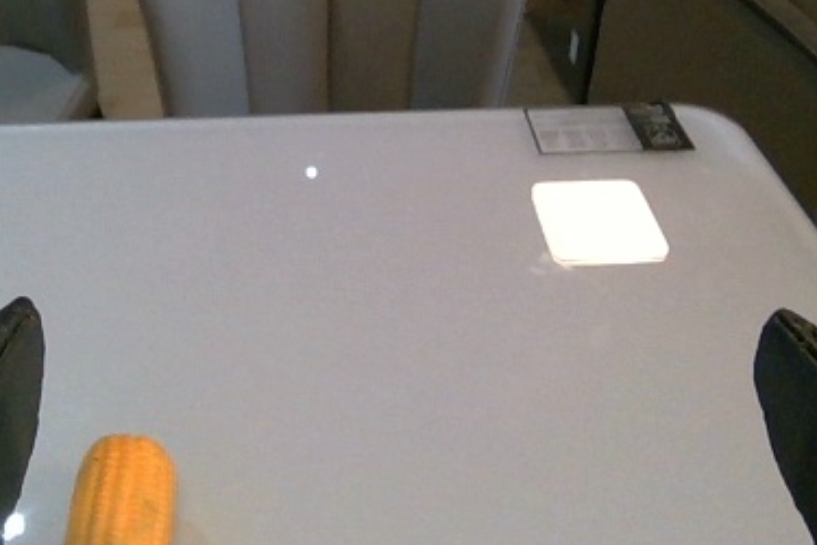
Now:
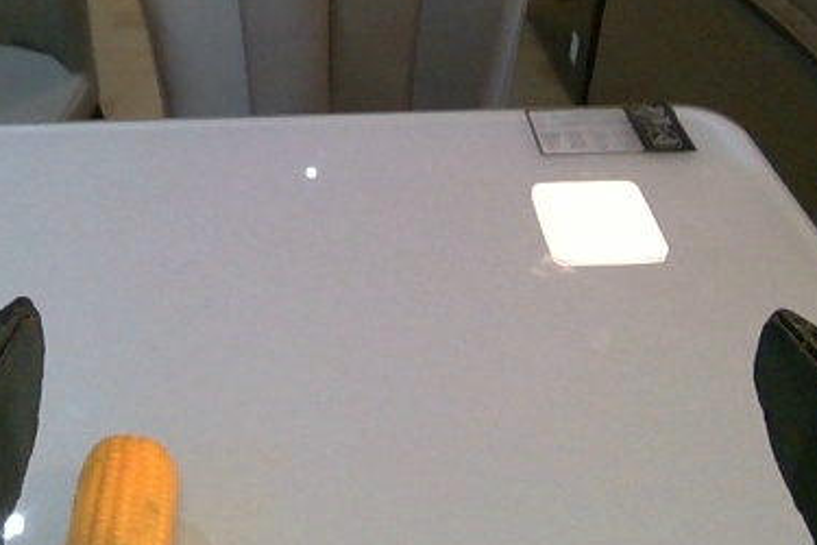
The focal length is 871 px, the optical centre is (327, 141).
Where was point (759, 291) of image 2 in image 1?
[759, 290]
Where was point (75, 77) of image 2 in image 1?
[74, 77]
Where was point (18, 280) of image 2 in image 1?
[18, 279]
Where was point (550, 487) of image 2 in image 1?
[548, 485]
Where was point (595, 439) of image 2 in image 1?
[594, 437]
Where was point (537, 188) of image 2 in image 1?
[536, 187]
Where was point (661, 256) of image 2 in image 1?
[661, 255]
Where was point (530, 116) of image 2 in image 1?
[529, 115]
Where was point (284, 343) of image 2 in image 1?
[283, 342]
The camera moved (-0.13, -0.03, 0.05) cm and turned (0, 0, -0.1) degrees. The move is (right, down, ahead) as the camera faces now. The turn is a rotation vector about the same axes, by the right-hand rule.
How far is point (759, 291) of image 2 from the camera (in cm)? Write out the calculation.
Match in image 1: (759, 290)
Lens distortion: small
Without the rotation = (759, 290) rotated by (0, 0, 0.1) degrees = (759, 291)
Shift in x = 759 - 759 = 0 px, too small to triangulate
Estimated depth ≈ 62.4 cm
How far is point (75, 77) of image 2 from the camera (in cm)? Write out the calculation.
Match in image 1: (74, 77)
Lens distortion: small
Without the rotation = (74, 77) rotated by (0, 0, 0.1) degrees = (74, 77)
Shift in x = 74 - 75 = -1 px, too small to triangulate
Estimated depth ≈ 146.8 cm
